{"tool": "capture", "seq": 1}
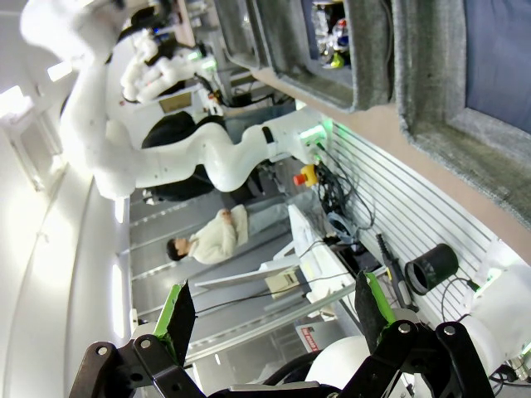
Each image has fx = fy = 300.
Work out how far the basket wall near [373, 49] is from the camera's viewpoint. 12.8 in
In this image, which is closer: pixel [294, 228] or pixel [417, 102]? Pixel [417, 102]
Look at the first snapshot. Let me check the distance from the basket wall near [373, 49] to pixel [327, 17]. 4.0 in
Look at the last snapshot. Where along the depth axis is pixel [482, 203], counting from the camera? 11.7 in
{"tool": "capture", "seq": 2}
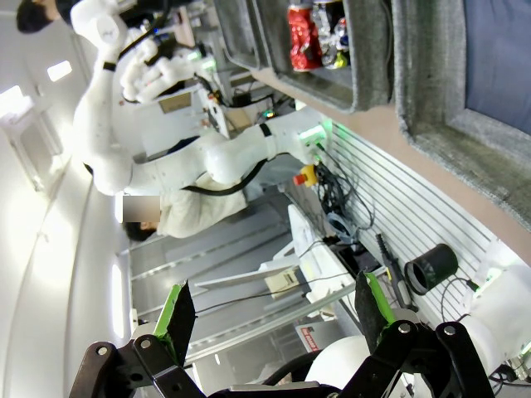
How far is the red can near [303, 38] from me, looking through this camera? 18.8 in
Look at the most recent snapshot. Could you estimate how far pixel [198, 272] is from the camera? 143.8 in
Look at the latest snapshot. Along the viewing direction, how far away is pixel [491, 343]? 11.6 in
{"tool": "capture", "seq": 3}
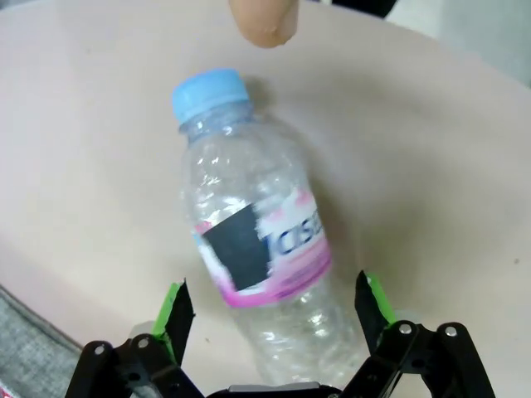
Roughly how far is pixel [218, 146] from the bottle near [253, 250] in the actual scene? 1.5 in
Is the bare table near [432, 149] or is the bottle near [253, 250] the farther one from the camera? The bare table
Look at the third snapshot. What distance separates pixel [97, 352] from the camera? 3.3 in
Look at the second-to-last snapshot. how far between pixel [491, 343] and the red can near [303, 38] 22.5 in
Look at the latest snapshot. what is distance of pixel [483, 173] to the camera 5.0 in
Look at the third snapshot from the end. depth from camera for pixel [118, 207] 159.7 in
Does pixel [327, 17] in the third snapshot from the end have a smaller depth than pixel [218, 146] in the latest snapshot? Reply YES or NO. NO
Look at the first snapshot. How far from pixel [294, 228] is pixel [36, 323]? 70.0 in
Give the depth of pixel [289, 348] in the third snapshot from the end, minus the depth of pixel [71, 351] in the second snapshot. 40.3 in
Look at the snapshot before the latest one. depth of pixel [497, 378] 12.1 in
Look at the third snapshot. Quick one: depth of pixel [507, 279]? 5.2 in
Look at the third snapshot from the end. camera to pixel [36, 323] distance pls 58.2 in
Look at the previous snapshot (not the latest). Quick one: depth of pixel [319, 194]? 43.7 in
